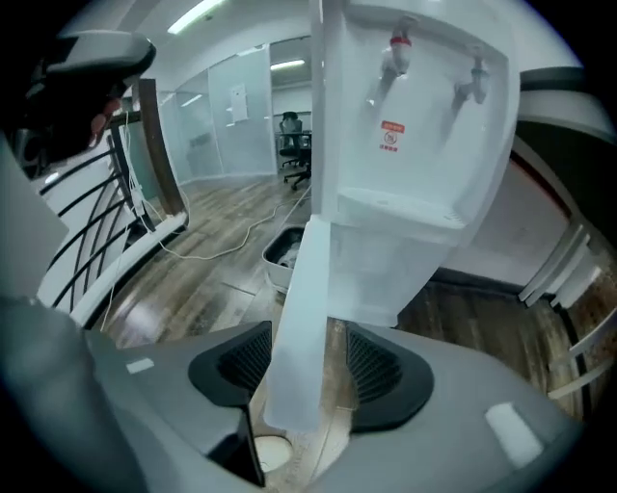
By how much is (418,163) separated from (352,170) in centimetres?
10.6

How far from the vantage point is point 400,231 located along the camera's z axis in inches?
8.06

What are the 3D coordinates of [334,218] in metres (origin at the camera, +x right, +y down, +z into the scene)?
(0.046, -0.052, 0.246)

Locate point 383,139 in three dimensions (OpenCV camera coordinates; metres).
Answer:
(0.110, -0.158, 0.169)

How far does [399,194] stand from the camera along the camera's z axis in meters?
0.210

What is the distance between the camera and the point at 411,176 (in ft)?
0.616

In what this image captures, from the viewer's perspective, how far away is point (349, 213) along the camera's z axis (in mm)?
222

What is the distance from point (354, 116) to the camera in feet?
0.515

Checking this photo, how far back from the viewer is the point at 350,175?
0.216 meters

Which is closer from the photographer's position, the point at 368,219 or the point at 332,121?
the point at 332,121

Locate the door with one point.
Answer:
[303, 270]

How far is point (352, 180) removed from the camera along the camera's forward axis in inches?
8.68

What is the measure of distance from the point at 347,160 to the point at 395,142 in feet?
0.254

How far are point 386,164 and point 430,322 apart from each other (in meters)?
0.683

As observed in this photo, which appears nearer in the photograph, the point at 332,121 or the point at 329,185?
the point at 332,121

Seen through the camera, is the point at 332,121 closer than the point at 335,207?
Yes

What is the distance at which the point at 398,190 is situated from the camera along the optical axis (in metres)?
0.207

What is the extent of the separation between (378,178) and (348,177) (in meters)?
0.048
